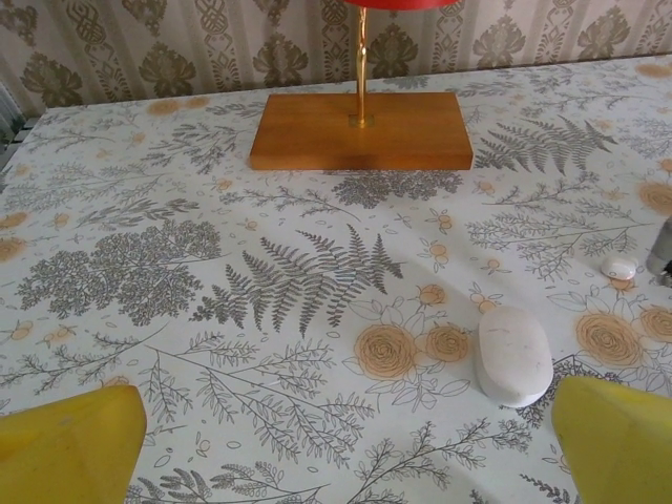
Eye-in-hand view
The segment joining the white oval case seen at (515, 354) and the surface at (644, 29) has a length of 55cm.
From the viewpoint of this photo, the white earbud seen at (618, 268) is 29cm away.
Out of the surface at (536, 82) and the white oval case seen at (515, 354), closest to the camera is the white oval case seen at (515, 354).
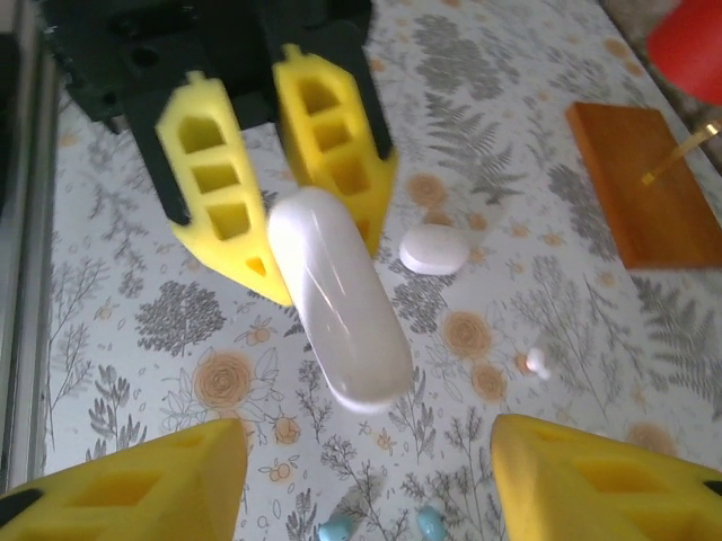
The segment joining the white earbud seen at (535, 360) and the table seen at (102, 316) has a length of 33cm.
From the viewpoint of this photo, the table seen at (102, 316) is 32cm away.
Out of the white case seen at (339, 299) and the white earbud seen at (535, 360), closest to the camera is the white case.
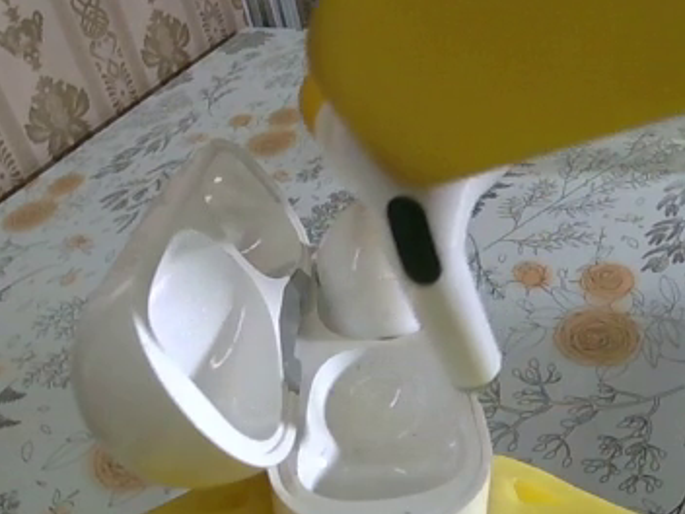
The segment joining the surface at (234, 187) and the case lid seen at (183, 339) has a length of 3cm.
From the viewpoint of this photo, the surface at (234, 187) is 9cm away.
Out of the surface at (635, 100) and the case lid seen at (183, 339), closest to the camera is the surface at (635, 100).
